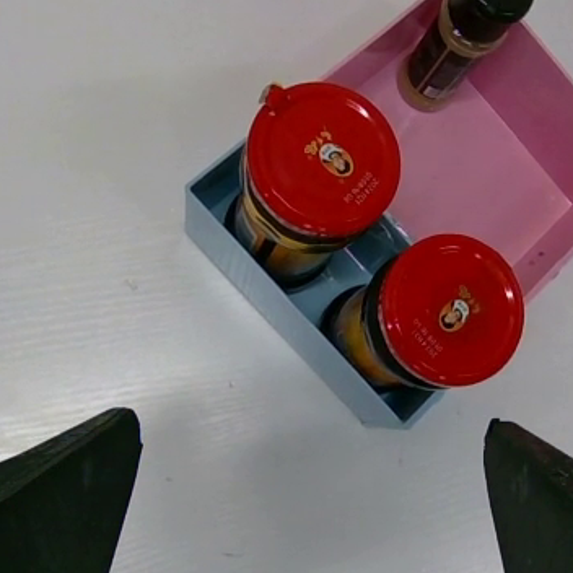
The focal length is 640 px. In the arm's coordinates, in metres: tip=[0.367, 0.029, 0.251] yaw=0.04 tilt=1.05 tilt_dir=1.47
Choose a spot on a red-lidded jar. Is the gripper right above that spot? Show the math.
Red-lidded jar: at (321, 155)
Where the gripper would land: (231, 445)
Error right in the image ~ 0.022 m
Error up in the image ~ 0.115 m
Image right, in the arm's axes = (cos(yaw), sin(yaw)) = (cos(0.04), sin(0.04)) = (0.999, 0.040)
Image up, in the arm's axes = (-sin(yaw), cos(yaw)) = (-0.040, 0.999)
Move = error right * image right + error up * image up = 0.022 * (0.999, 0.040) + 0.115 * (-0.040, 0.999) = (0.017, 0.116) m
Target = tip + move = (0.367, 0.029) + (0.017, 0.116) = (0.384, 0.145) m
Length of the move = sqrt(0.017**2 + 0.116**2) = 0.117 m
Lined up (within 0.02 m)? 0.117 >= 0.02, so no
